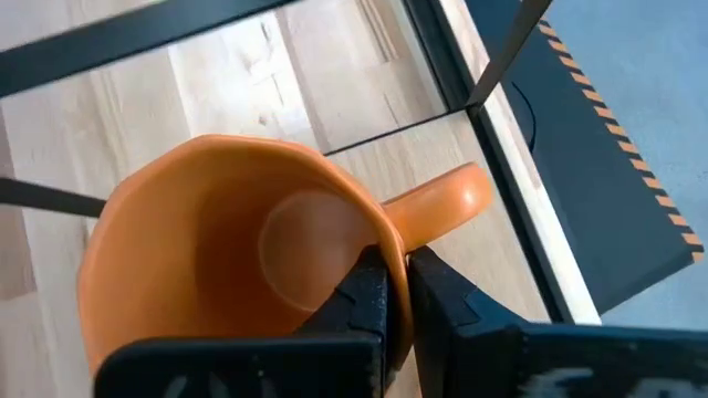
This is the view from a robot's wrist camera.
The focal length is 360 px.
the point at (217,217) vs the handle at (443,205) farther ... The point at (217,217)
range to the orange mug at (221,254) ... 0.131 m
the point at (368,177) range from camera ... 0.210 m
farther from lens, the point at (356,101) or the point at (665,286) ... The point at (665,286)
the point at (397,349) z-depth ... 0.084 m
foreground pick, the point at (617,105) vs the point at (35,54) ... The point at (35,54)
